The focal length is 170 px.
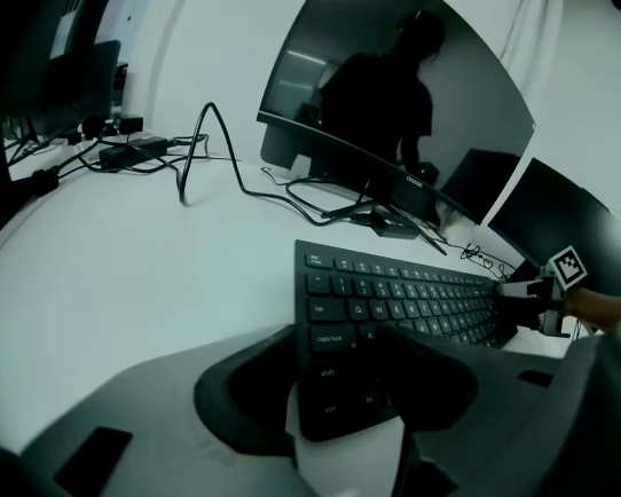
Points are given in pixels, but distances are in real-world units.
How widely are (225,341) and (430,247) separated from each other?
1.400ft

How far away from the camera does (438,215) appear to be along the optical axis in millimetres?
452

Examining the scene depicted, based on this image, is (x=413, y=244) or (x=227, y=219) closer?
(x=227, y=219)

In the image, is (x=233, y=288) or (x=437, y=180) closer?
(x=233, y=288)

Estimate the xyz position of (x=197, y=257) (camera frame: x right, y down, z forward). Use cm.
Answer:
(-9.8, 0.8, 13.9)

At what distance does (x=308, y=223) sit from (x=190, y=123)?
44.1 centimetres

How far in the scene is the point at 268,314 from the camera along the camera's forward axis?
12.2cm

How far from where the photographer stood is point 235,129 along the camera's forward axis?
0.355 m

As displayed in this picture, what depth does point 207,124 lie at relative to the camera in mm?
356

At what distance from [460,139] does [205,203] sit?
0.462 meters

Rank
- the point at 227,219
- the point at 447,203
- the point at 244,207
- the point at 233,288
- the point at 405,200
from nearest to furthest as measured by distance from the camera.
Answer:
the point at 233,288 < the point at 227,219 < the point at 244,207 < the point at 447,203 < the point at 405,200

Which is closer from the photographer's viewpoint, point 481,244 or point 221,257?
point 221,257

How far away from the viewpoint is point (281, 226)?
21.8 centimetres

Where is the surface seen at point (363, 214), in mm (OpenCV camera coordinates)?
(97, -63, 303)

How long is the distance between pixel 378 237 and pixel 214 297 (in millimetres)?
262

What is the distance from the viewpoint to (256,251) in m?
0.169

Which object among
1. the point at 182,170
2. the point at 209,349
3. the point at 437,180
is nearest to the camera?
the point at 209,349

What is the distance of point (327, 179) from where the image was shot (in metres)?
0.386

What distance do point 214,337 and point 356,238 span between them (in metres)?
0.221

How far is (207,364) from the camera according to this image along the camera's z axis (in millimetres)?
84

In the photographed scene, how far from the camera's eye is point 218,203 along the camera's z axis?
211 mm

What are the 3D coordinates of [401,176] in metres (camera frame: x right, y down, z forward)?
(0.174, -0.141, 0.291)

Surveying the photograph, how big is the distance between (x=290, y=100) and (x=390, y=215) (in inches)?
10.42
